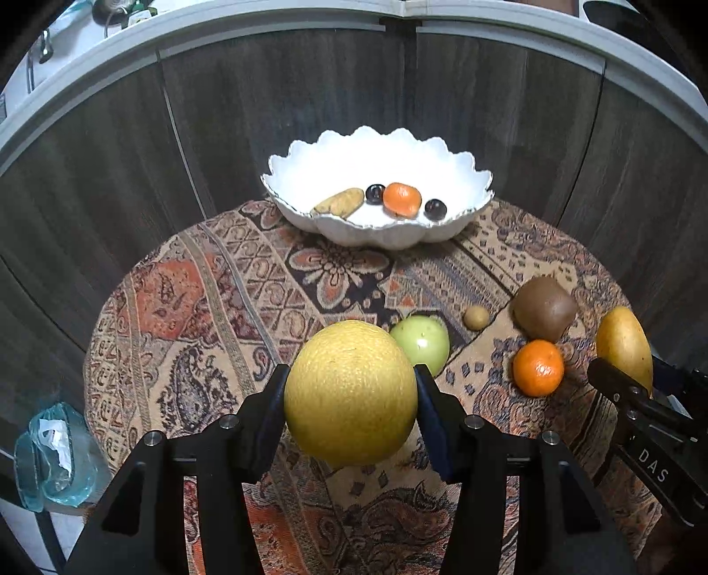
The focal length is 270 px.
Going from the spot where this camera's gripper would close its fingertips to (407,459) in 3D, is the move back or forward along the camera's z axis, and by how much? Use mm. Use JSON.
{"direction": "forward", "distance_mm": 32}

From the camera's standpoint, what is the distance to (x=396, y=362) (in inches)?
3.79

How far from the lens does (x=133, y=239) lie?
34.3 cm

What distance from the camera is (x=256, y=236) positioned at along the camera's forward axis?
1.037 feet

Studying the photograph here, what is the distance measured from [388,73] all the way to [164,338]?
58.4 cm

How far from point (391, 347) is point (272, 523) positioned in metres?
0.148

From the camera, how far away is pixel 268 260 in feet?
0.942

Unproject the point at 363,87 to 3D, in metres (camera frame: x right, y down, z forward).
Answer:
(0.024, -0.403, 0.403)

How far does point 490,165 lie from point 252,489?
0.534 meters

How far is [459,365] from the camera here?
0.207m

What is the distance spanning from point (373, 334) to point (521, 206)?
0.428m

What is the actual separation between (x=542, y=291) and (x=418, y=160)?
280 mm

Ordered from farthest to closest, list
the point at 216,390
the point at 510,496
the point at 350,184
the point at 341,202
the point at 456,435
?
the point at 350,184, the point at 341,202, the point at 216,390, the point at 510,496, the point at 456,435

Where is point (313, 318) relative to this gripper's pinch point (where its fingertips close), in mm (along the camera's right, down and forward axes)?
(-33, -18, 109)

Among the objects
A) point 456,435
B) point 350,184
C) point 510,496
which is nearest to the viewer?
point 456,435

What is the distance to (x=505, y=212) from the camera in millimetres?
334

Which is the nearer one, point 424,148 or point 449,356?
point 449,356

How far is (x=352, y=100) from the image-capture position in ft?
1.353

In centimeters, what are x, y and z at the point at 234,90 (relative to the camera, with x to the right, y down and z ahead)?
(-17.5, -31.5, 29.2)

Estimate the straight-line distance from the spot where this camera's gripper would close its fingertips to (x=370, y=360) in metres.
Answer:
0.042

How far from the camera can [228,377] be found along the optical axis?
201 mm

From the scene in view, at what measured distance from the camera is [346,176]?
1.219ft

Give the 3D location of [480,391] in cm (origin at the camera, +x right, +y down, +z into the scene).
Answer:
(10.2, 7.2, 19.1)

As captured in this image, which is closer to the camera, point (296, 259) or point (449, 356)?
point (449, 356)

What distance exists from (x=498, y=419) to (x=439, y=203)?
0.807ft

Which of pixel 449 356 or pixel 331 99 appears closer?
pixel 449 356

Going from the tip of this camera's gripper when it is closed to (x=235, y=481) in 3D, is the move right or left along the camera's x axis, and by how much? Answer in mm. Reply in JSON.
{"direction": "left", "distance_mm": 28}
